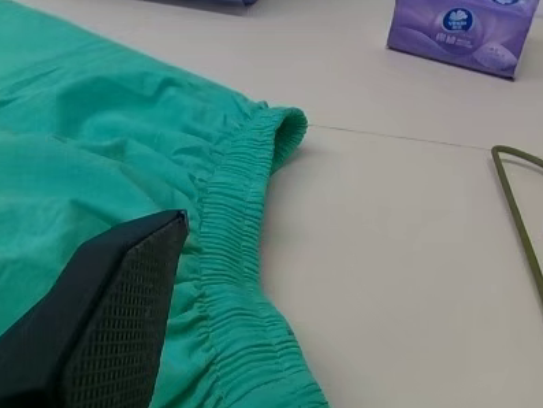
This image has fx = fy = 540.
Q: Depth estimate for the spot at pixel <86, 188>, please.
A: Approximately 8.6 inches.
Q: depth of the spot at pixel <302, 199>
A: Approximately 10.9 inches.
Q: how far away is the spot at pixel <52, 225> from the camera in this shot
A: Approximately 7.2 inches.
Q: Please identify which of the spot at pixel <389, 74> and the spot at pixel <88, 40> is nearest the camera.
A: The spot at pixel <88, 40>.
